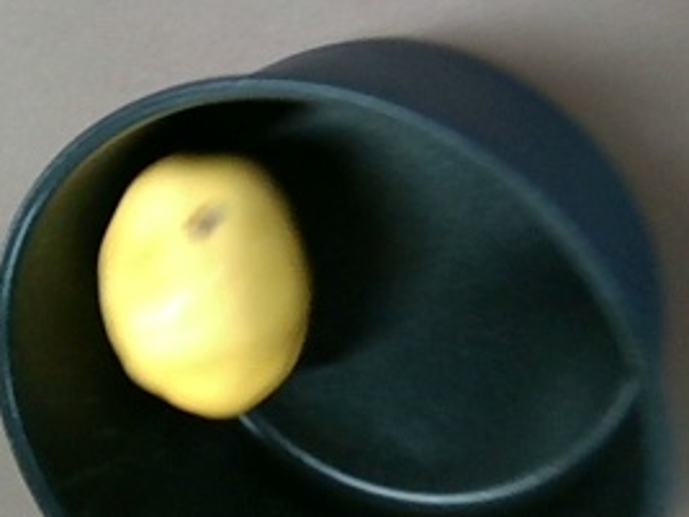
What is the distance between the camera and the surface at [132, 438] in cm? Return JSON. Answer: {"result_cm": 29.7}
So how far away from us is the surface at [21, 183] in this picture in cm? Return JSON. Answer: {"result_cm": 34.8}
Please compare the surface at [523, 111] and the surface at [230, 50] and say which is nearer to the camera. Return JSON. Answer: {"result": "surface at [523, 111]"}
Estimate, in the real 3D scene, the distance from the surface at [399, 438] to the surface at [132, 438]. In cm, please. Return JSON. Answer: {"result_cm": 8.2}
How distant is the surface at [230, 50] from the surface at [21, 183] in cm? Return JSON. Answer: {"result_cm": 9.7}
Quick one: depth of the surface at [399, 438] in cm? Return JSON. Answer: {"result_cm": 31.5}
Compute the depth of the surface at [394, 183] in camera coordinates. In cm, please. Return JSON. Answer: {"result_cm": 28.7}
